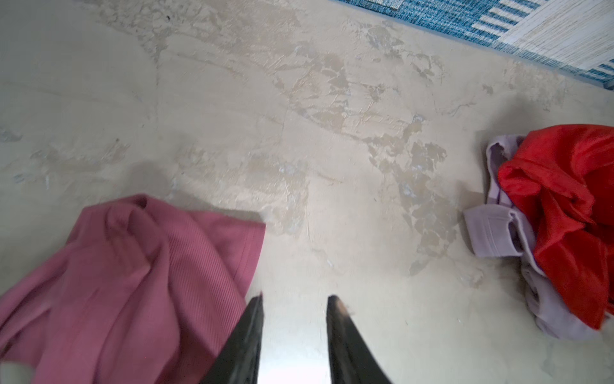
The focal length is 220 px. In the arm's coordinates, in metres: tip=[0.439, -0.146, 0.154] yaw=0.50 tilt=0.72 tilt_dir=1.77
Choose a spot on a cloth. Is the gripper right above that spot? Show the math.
Cloth: pixel (126, 311)
Going straight down, the gripper lands at: (260, 267)
Offset right in the picture ≈ -0.089 m
Offset up in the picture ≈ -0.012 m
Picture right, in the arm's axes = (cos(yaw), sin(yaw)) = (cos(0.50), sin(0.50)) = (0.878, 0.479)
Picture up, in the arm's axes = (-sin(yaw), cos(yaw)) = (-0.479, 0.878)
Move = offset right × picture right + offset up × picture up = -0.089 × (0.878, 0.479) + (-0.012) × (-0.479, 0.878) = (-0.072, -0.053) m
Target = tip + move = (0.439, -0.146) + (-0.072, -0.053) = (0.367, -0.199) m
Distance to move = √((-0.072)² + (-0.053)²) = 0.089 m
Lined up (within 0.02 m)? 0.089 ≥ 0.02, so no
